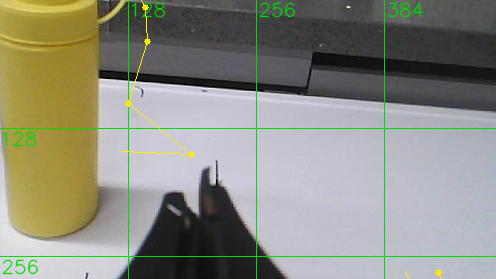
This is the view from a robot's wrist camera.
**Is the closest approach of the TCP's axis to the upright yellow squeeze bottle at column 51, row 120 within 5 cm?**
no

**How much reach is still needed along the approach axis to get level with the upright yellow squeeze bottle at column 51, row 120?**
approximately 19.7 cm

